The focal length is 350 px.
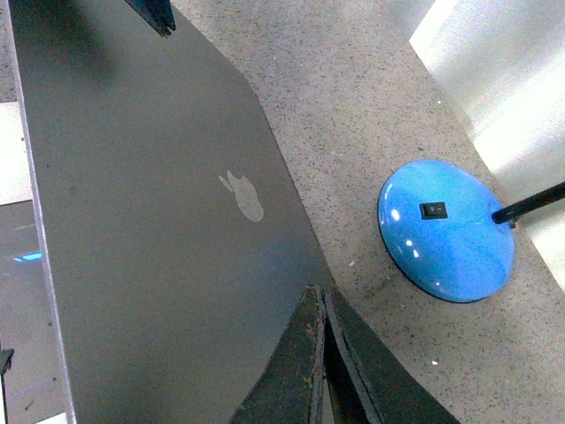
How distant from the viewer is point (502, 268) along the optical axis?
31.4cm

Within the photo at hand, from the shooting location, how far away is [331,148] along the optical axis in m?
0.34

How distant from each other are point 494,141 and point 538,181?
0.06 m

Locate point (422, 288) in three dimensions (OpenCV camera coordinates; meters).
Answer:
(0.119, 0.062, 0.300)

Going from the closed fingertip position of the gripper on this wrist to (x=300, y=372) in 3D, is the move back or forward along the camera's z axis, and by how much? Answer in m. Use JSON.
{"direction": "back", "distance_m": 0.034}

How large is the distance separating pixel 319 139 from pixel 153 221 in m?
0.24

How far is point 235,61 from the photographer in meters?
0.35

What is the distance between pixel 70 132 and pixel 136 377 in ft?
0.24

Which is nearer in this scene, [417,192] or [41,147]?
[41,147]

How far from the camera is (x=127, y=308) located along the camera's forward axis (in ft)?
0.32

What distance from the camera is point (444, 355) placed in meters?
0.28

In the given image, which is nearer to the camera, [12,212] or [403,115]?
[12,212]

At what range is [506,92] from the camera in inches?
15.44

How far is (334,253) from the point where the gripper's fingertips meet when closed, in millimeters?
194

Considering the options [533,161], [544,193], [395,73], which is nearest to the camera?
[544,193]

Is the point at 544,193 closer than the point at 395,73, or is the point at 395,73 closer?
the point at 544,193

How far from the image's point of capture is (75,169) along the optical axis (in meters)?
0.10

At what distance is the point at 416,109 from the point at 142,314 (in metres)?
0.38

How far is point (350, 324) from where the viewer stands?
0.08 metres

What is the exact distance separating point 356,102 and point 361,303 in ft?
0.70

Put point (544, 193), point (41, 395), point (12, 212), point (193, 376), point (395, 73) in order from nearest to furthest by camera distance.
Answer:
1. point (193, 376)
2. point (41, 395)
3. point (12, 212)
4. point (544, 193)
5. point (395, 73)

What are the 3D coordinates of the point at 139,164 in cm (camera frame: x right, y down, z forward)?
(-5.3, -1.9, 12.8)

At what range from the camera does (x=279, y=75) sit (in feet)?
1.18

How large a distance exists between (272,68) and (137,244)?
0.983ft

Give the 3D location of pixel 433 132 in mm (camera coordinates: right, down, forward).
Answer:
(166, -92, 387)

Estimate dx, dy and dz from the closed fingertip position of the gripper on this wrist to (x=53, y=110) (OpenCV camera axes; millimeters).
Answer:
(-77, -54, 4)

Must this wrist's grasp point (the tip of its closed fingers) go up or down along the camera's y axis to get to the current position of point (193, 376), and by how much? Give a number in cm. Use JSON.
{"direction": "down", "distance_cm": 2.6}
